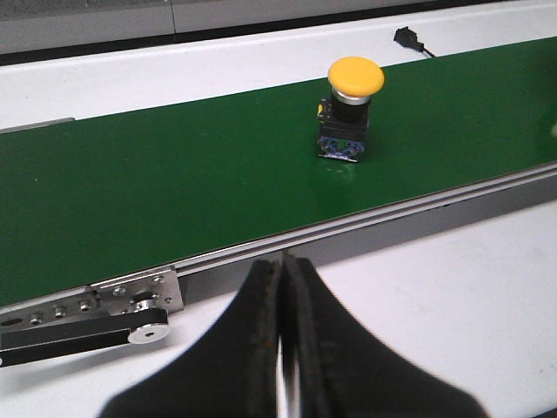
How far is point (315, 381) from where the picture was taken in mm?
69

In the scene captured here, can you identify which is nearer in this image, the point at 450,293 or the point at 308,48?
the point at 450,293

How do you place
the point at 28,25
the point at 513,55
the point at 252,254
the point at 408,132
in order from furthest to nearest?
the point at 28,25
the point at 513,55
the point at 408,132
the point at 252,254

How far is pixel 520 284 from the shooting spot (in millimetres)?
363

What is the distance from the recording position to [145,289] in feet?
0.942

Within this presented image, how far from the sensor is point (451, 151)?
35.4 cm

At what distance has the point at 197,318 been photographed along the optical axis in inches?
12.99

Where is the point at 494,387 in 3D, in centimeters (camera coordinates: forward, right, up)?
(31.2, 15.7, -14.3)

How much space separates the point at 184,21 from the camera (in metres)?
0.525

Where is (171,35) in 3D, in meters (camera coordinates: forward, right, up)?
(0.534, -0.135, 0.192)

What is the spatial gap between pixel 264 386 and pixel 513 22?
2.271 ft

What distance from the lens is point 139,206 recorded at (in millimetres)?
305

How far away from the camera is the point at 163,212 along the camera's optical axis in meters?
0.303

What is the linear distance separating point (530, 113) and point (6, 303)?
43.2 cm

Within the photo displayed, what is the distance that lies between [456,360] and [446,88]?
9.36 inches

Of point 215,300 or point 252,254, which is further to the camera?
point 215,300

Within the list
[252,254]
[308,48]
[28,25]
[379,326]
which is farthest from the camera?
[308,48]

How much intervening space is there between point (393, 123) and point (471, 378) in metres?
0.208

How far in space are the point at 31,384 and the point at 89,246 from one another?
0.350 feet

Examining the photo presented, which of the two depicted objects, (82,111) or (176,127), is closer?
(176,127)

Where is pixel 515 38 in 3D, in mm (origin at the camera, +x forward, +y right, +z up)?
(585, 321, 205)

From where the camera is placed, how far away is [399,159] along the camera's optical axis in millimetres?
346

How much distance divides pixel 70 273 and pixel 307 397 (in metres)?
0.243
